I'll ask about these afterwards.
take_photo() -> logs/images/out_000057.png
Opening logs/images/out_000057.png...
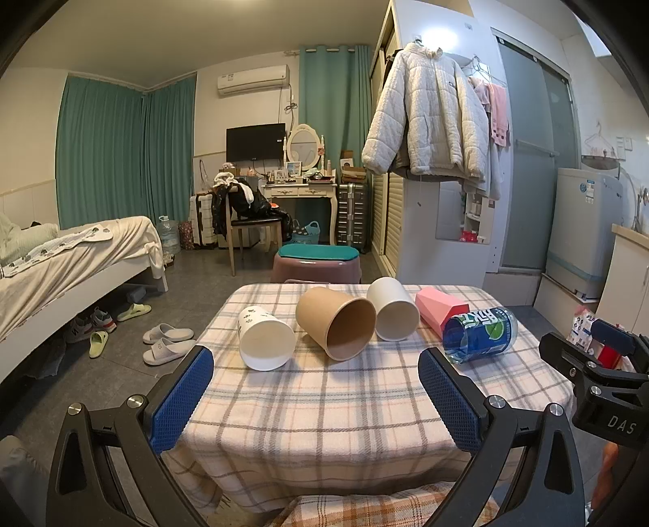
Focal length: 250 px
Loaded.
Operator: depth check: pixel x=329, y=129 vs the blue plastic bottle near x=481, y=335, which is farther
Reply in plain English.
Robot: Pixel x=329, y=129 is further away.
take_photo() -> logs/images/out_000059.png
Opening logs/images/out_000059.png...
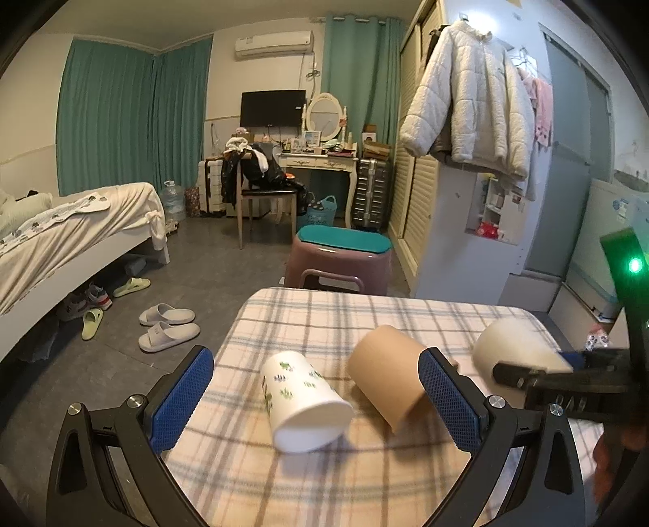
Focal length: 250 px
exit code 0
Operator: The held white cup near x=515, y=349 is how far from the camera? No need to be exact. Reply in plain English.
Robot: Around 15 cm.
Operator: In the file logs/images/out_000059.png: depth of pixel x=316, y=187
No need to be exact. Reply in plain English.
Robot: I'd estimate 242 cm.
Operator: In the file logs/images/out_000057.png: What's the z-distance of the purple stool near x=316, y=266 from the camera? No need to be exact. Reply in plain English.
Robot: That's 86 cm.
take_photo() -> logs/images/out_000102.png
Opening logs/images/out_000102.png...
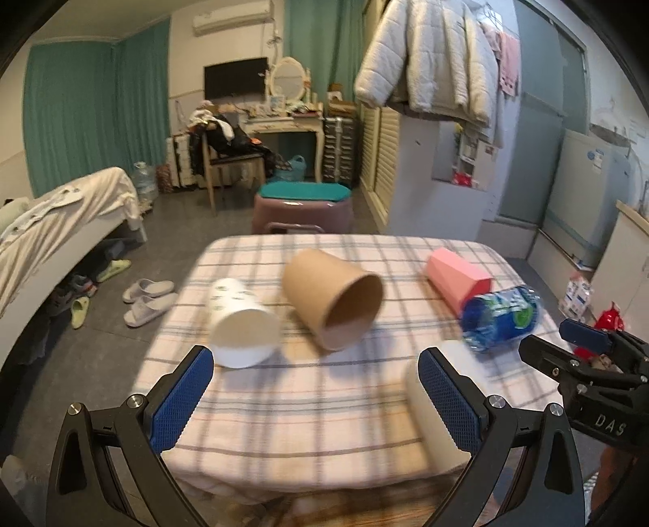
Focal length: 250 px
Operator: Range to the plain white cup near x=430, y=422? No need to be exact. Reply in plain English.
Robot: 16 cm.
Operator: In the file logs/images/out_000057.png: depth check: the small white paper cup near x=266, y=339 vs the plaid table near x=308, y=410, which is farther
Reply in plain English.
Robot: The small white paper cup lies farther out.
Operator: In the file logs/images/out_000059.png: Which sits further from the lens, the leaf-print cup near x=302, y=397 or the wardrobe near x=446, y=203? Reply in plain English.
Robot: The wardrobe, I'd say.
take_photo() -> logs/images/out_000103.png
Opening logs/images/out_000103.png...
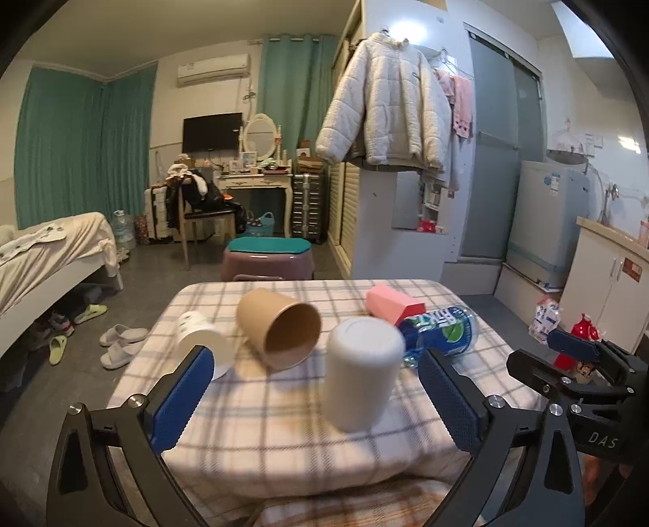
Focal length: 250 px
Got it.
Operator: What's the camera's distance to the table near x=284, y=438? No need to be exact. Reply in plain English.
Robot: The depth is 20 cm.
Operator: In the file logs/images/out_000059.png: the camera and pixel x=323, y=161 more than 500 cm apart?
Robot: No.
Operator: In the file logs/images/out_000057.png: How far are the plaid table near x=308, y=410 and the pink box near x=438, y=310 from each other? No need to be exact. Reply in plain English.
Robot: Roughly 24 cm in a straight line.
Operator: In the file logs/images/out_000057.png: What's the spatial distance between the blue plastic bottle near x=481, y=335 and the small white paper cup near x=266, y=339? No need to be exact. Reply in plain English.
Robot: My estimate is 28 cm.
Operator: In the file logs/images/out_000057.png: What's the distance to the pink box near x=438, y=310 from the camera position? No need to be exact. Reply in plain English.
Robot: The depth is 35 cm.
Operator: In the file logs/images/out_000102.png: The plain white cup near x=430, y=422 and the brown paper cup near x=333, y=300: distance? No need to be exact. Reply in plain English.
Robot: Straight line: 13 cm.
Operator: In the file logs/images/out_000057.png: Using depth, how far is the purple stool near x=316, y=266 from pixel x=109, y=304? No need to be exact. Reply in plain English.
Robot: About 160 cm, straight-line.
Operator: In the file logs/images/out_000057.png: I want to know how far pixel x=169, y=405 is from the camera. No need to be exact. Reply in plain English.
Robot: It's about 7 cm away.
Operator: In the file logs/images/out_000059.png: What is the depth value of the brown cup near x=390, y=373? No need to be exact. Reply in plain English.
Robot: About 20 cm.
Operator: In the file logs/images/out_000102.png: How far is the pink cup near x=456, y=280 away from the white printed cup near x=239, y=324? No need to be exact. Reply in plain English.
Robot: About 26 cm, straight-line.
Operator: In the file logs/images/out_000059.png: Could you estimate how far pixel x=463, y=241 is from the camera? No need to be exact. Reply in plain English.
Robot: Roughly 113 cm.
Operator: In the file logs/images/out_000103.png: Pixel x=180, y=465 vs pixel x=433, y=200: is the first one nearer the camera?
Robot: Yes.
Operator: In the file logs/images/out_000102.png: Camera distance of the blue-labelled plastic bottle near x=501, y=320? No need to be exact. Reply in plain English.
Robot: The camera is 21 cm from the blue-labelled plastic bottle near x=501, y=320.
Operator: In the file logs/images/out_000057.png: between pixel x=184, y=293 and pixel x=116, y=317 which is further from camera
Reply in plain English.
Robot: Pixel x=184, y=293 lies farther out.
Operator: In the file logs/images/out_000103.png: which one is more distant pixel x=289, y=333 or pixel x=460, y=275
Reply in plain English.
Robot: Pixel x=460, y=275 lies farther out.
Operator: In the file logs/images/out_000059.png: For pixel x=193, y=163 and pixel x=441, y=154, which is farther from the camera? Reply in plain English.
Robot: Pixel x=193, y=163 is the more distant one.
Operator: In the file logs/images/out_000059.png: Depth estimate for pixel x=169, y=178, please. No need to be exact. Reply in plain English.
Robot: Approximately 283 cm.
